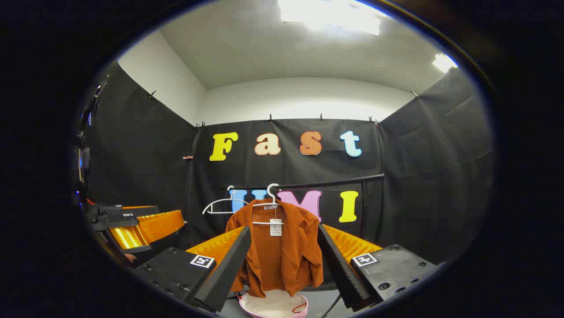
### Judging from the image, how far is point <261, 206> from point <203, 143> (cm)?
108

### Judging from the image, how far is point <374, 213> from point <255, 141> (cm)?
128

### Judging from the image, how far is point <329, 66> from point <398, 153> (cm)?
196

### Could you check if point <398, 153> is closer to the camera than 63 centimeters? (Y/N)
N

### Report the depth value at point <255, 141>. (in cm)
124

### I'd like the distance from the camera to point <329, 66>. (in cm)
175

